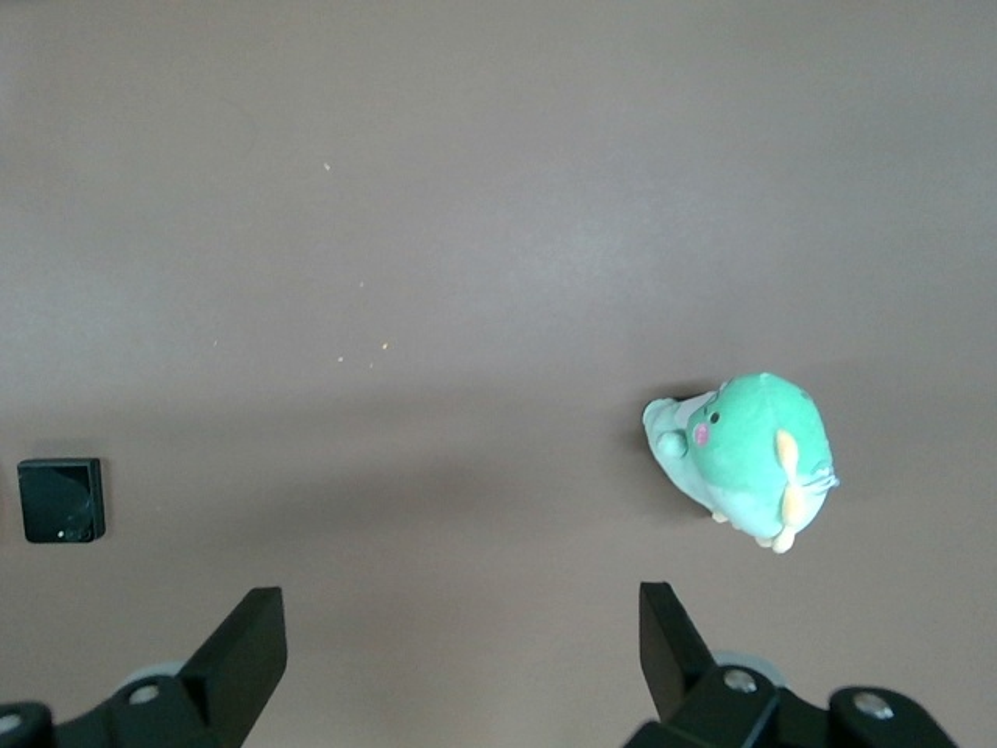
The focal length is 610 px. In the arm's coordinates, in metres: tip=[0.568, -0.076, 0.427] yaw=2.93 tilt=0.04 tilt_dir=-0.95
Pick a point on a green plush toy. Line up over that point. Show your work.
Green plush toy: pixel (742, 448)
Where the gripper would land: (500, 398)
Error right in the picture ≈ 0.171 m
Error up in the picture ≈ -0.014 m
Picture right, in the arm's axes = (cos(yaw), sin(yaw)) = (cos(2.93), sin(2.93)) = (-0.978, 0.210)
Picture up, in the arm's axes = (-sin(yaw), cos(yaw)) = (-0.210, -0.978)
Move = error right × picture right + error up × picture up = 0.171 × (-0.978, 0.210) + (-0.014) × (-0.210, -0.978) = (-0.164, 0.050) m
Goal = tip + move = (0.568, -0.076) + (-0.164, 0.050) = (0.404, -0.026) m
Distance to move = √((-0.164)² + 0.050²) = 0.171 m
Lined up already (within 0.02 m)? 0.171 ≥ 0.02, so no
